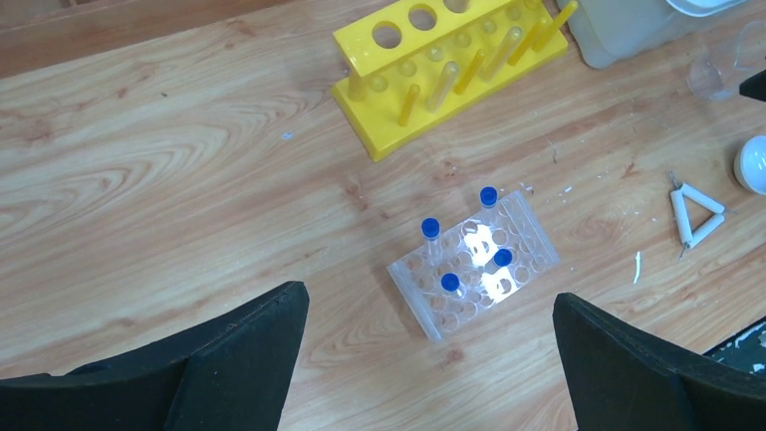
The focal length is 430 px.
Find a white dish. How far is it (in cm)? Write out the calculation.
Pixel: (761, 166)
Opposite edges: (762, 135), (762, 194)
Apparent size = 194 - 135 = 59 px
Actual size ≈ 6.4 cm
Distance = focal length * actual size / apparent size = 430 * 6.4 / 59 = 46.6 cm
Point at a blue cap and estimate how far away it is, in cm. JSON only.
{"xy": [449, 282], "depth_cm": 31.4}
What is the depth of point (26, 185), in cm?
33.4
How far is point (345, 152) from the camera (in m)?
0.388
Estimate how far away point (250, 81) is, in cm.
37.8
